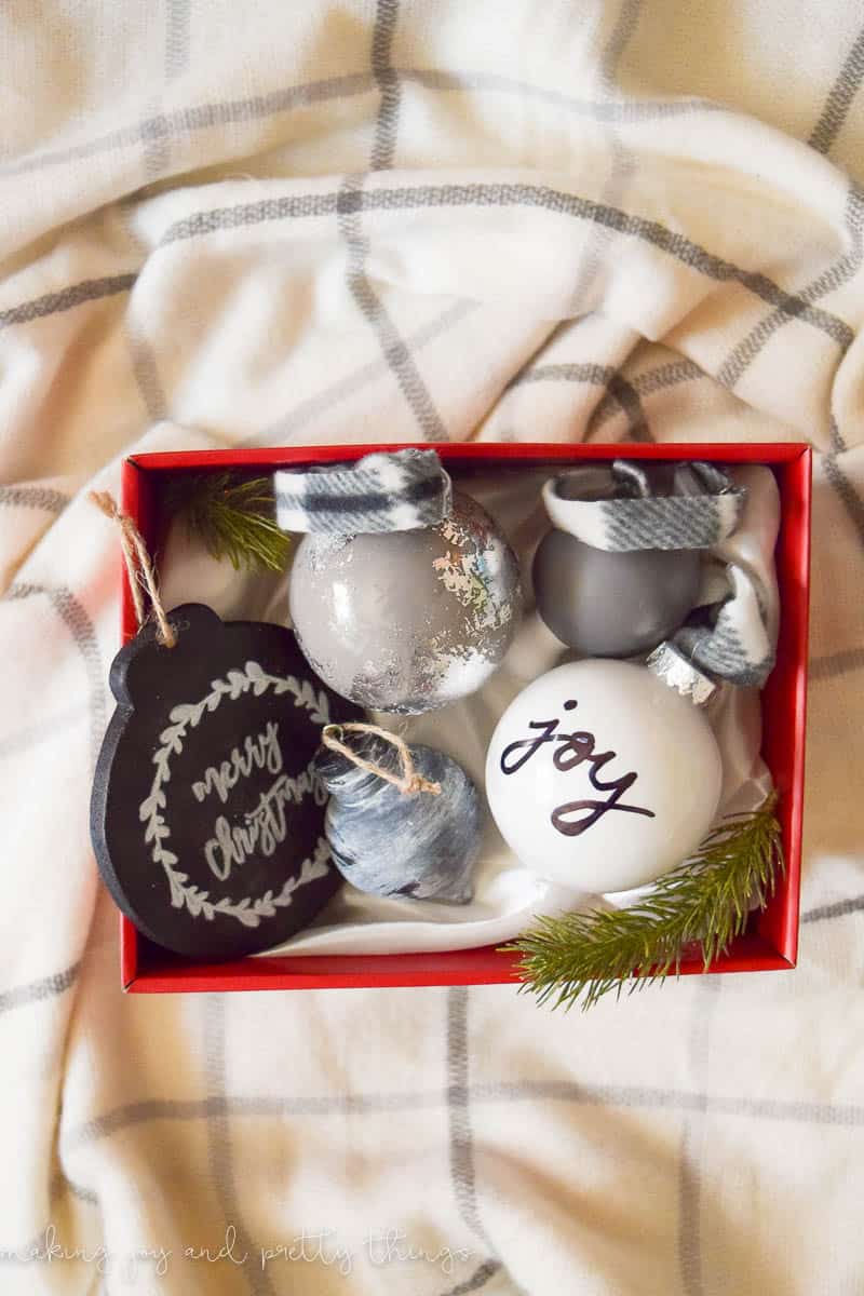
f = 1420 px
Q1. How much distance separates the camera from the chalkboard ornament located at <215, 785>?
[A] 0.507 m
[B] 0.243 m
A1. A

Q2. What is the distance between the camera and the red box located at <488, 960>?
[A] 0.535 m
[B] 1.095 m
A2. A

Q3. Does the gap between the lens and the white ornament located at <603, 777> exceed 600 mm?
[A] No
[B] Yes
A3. A

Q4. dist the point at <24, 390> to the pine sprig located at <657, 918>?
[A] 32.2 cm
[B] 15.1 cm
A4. A

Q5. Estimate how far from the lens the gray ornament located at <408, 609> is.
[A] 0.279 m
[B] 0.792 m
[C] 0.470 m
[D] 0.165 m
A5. C

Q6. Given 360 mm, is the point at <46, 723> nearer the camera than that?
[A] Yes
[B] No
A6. B

